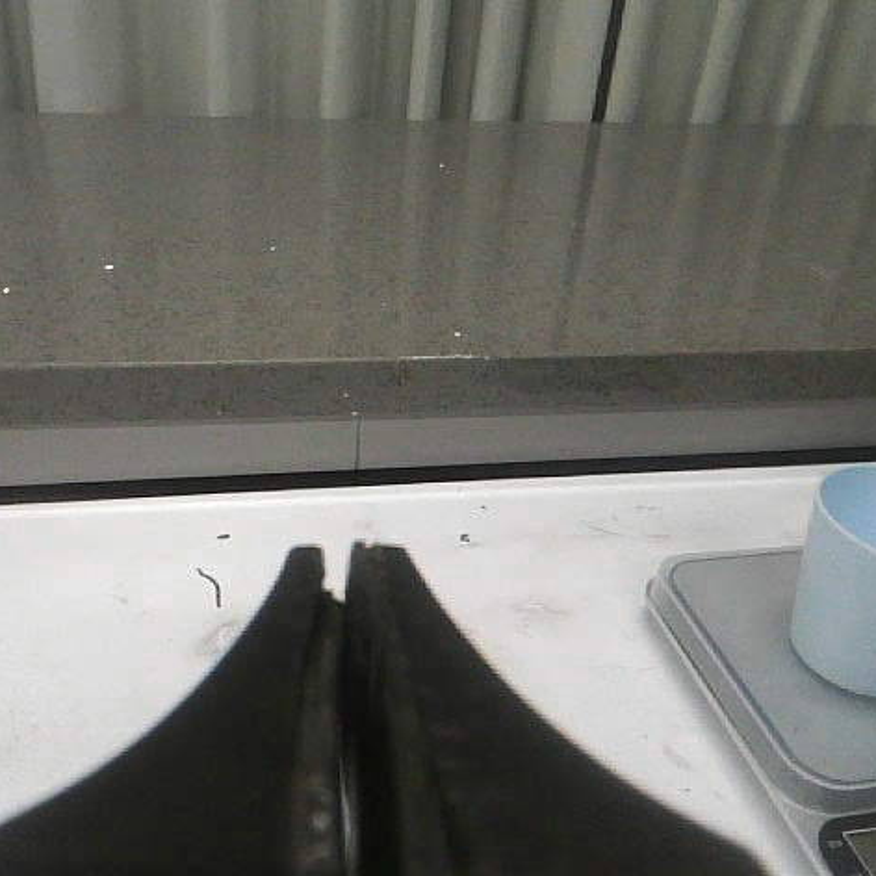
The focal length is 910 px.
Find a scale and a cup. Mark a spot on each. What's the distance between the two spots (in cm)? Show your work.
Scale: at (847, 765), depth ≈ 37.4 cm
Cup: at (867, 613), depth ≈ 37.9 cm
Difference across the image ≈ 6.2 cm
Depth difference = 37.9 - 37.4 = 0.5 cm
Total distance = √(difference across the image² + depth difference²) = √(6.2² + 0.5²) = 6.2 cm
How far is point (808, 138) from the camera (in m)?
1.139
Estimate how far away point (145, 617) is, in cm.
48.6
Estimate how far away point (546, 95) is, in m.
1.151
